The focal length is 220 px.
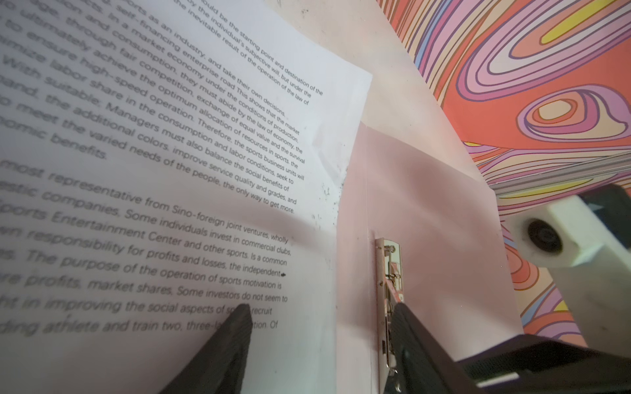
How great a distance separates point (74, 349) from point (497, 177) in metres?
0.92

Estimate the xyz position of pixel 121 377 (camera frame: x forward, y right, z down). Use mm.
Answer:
(71, -63, 55)

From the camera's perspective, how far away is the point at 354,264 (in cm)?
16.2

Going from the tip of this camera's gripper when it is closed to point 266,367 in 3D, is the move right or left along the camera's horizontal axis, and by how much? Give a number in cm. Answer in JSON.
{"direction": "left", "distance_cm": 2.3}

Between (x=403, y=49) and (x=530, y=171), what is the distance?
599 millimetres

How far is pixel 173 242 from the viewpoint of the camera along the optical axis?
8.9cm

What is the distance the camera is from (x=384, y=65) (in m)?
0.30

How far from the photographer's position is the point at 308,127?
0.16m

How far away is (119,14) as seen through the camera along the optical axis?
9.4cm

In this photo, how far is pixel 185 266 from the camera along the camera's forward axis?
0.09 m

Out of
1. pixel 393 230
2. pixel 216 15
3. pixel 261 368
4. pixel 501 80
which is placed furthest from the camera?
pixel 501 80

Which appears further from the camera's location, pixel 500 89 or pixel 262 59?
pixel 500 89

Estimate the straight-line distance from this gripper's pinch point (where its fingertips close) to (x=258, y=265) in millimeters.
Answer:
37

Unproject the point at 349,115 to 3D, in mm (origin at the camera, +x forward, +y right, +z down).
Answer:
(204, 29, -67)

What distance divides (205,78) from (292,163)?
6.3 cm

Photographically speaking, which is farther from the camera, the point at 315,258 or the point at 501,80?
the point at 501,80

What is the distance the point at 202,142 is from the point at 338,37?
0.20 metres

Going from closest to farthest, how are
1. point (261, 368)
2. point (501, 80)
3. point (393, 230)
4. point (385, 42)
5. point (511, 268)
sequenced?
point (261, 368), point (393, 230), point (385, 42), point (501, 80), point (511, 268)

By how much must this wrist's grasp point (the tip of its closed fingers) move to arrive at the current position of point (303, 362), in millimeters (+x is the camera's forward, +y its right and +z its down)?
(22, -7, 32)

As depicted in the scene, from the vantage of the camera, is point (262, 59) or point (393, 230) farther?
point (393, 230)

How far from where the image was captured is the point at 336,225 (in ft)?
0.52

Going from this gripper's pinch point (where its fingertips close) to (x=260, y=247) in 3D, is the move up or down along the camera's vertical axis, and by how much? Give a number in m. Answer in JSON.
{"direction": "up", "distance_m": 0.025}

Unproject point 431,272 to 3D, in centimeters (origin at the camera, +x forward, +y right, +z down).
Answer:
(24.8, 12.8, 8.3)

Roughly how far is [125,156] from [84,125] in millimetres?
14

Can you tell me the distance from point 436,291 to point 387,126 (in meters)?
0.18

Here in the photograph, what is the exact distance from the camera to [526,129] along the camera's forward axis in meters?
0.55

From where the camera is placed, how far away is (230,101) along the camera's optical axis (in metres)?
0.12
